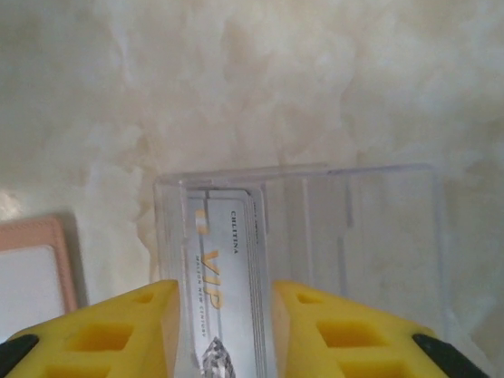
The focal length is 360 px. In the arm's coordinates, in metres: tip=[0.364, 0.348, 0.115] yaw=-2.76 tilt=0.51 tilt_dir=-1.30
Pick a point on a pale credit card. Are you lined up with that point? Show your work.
Pale credit card: pixel (222, 250)
Going straight down, the gripper lands at: (216, 252)
Gap right in the picture ≈ 0.003 m
Gap up in the picture ≈ 0.001 m
Picture right, in the arm's axes = (cos(yaw), sin(yaw)) = (cos(-2.76), sin(-2.76)) = (-0.928, -0.372)
Picture up, in the arm's axes = (-sin(yaw), cos(yaw)) = (0.372, -0.928)
Move = gap right × picture right + gap up × picture up = 0.003 × (-0.928, -0.372) + 0.001 × (0.372, -0.928) = (-0.002, -0.002) m
Target = tip + move = (0.364, 0.348) + (-0.002, -0.002) = (0.362, 0.346) m
Length of the move = √((-0.002)² + (-0.002)²) = 0.003 m
Lined up (within 0.02 m)? 0.003 < 0.02, so yes
